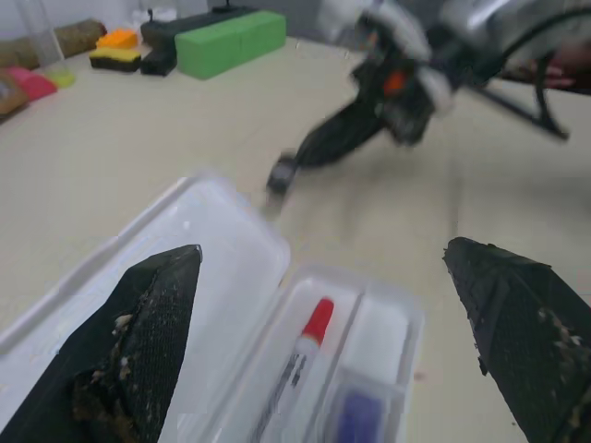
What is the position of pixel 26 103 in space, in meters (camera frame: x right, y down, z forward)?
(-0.335, -0.148, 0.445)

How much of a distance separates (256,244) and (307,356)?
0.077 meters

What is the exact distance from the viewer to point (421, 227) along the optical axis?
0.298 metres

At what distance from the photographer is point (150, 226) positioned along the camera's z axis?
19.9 cm

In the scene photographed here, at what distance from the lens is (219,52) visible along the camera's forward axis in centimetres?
52.7

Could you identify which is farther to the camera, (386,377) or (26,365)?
(386,377)

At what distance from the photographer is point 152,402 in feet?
0.224

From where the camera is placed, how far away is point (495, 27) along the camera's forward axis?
220 millimetres

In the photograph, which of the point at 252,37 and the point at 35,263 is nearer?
the point at 35,263

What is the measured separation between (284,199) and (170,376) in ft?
0.799

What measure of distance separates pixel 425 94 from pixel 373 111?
0.126 ft

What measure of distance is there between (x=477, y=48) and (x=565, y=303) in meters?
0.215

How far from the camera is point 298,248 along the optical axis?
0.275 m

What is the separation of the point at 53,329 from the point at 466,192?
32.7 cm

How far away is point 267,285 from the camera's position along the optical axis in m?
0.233

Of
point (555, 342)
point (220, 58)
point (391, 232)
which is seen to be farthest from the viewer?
point (220, 58)

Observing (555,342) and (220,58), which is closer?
(555,342)

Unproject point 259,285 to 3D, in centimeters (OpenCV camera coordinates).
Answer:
(-2.3, 4.0, 23.0)

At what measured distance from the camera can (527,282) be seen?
0.070m

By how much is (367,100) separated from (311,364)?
17.3cm

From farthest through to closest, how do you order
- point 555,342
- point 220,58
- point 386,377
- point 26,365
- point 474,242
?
1. point 220,58
2. point 386,377
3. point 26,365
4. point 474,242
5. point 555,342

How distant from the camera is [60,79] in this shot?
1.577 ft

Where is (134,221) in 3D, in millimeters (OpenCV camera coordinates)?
(-85, -1, 191)
